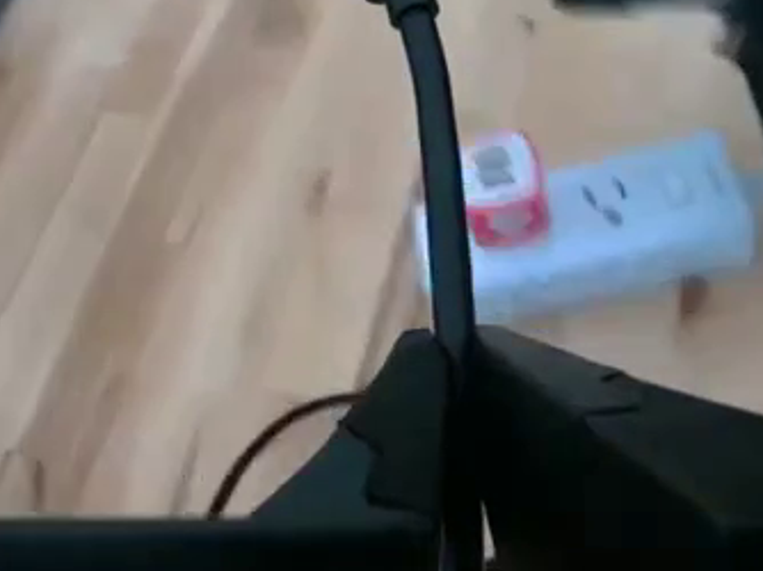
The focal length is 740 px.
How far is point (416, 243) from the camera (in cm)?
36.3
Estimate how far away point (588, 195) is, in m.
0.303
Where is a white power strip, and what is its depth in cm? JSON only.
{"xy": [652, 224], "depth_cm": 28.9}
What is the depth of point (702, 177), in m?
0.293
